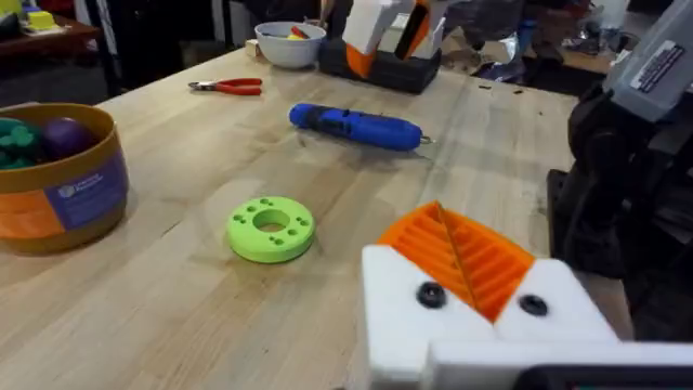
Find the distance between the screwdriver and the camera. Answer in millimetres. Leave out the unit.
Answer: 582
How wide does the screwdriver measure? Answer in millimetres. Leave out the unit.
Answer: 43
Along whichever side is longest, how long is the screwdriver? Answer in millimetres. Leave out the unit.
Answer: 208
